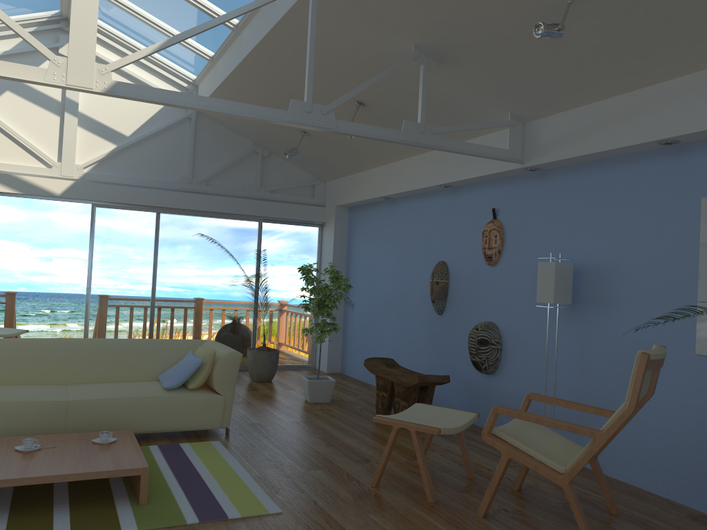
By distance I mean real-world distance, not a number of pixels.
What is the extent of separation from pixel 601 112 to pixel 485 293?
6.26 feet

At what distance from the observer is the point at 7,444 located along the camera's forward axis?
138 inches

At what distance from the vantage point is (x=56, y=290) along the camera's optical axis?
12901 millimetres

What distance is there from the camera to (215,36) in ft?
20.4

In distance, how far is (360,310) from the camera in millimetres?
7673

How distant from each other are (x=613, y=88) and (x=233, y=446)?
3573 millimetres

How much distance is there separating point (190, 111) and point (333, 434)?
15.1 ft

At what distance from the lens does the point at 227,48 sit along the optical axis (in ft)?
20.6

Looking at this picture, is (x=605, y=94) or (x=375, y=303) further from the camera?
(x=375, y=303)

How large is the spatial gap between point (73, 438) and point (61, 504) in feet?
1.85

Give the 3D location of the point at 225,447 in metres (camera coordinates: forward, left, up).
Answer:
(4.39, 0.92, -1.31)

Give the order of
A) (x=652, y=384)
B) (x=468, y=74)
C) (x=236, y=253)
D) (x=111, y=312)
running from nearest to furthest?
(x=652, y=384) → (x=468, y=74) → (x=111, y=312) → (x=236, y=253)

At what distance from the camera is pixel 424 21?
4.09 m

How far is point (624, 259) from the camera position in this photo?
13.6ft

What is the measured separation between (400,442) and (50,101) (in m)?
5.45

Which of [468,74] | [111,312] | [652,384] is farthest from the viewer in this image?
[111,312]

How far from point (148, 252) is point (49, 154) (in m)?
1.54

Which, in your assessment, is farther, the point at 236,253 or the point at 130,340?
the point at 236,253

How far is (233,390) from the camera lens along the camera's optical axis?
471cm

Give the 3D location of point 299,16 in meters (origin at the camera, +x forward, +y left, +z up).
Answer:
(4.63, 0.40, 1.88)

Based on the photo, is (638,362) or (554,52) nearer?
(638,362)

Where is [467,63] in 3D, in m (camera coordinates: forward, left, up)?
(4.35, -0.81, 1.44)

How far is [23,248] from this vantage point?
1260cm
